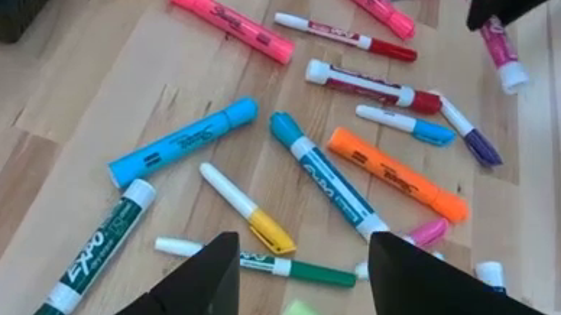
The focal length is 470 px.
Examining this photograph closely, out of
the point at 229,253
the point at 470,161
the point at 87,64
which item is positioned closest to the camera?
the point at 229,253

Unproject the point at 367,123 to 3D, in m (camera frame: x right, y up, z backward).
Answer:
(0.073, 0.028, -0.399)

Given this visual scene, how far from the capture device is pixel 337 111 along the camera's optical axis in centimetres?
39.6

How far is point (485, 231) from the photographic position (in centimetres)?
37.5

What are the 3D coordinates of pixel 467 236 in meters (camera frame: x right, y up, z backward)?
(0.146, -0.062, -0.369)

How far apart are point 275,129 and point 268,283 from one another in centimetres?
11.7

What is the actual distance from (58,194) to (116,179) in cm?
3.9

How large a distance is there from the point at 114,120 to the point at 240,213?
115mm

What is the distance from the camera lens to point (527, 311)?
0.069m

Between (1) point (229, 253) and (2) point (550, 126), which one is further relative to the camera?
(2) point (550, 126)

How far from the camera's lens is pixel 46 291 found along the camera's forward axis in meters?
0.273

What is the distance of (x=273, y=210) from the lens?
0.337 m

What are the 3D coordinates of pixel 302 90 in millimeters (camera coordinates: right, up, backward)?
(19, 56, -398)

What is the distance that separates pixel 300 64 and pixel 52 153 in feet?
0.699

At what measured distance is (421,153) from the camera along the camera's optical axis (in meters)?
0.397

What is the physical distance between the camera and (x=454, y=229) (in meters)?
0.369

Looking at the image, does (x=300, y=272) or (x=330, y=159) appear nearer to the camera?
(x=300, y=272)

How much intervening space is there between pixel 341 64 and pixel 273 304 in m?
0.224

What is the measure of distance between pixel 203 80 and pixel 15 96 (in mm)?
138

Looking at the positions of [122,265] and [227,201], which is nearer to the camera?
[122,265]

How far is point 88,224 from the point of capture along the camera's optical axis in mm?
299

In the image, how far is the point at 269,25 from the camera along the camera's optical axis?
0.426 meters

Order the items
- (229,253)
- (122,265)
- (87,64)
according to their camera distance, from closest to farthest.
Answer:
(229,253), (122,265), (87,64)
